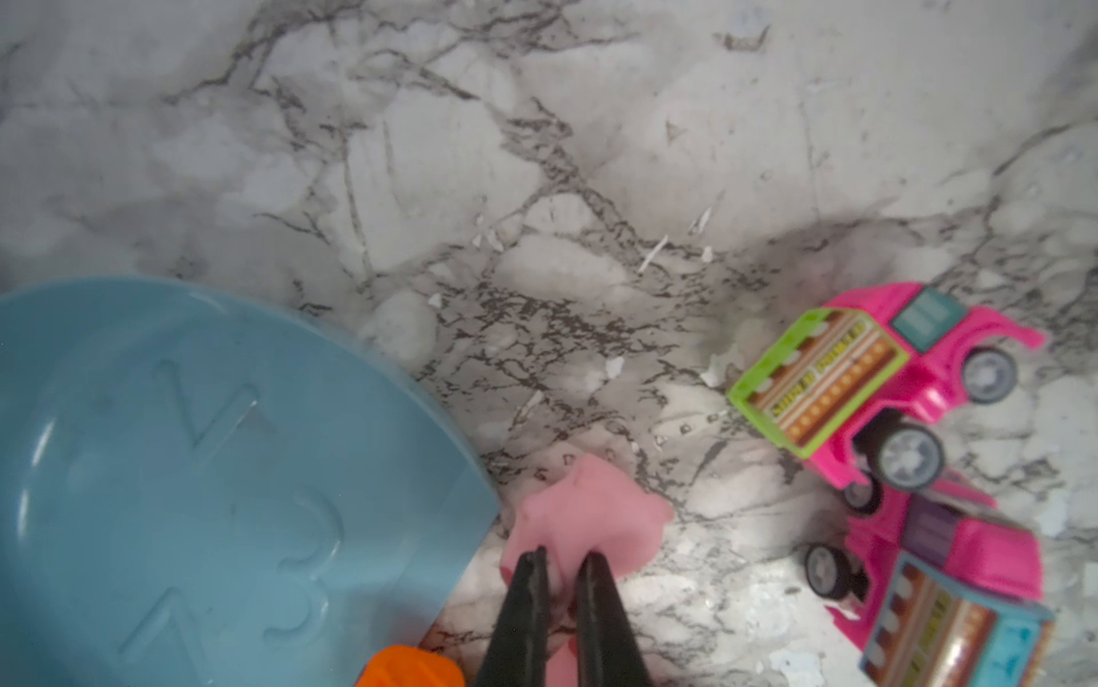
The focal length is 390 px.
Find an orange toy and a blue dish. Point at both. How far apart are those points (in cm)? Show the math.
Orange toy: pixel (402, 666), depth ≈ 10.6 cm
Blue dish: pixel (249, 506), depth ≈ 10.9 cm
Gap across the image ≈ 6.0 cm
Depth gap = 10.9 − 10.6 = 0.3 cm
Distance = √(gap across the image² + depth gap²) = √(6.0² + 0.3²) = 6.0 cm
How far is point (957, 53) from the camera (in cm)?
9.6
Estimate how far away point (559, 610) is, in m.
0.096
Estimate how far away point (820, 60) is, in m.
0.097
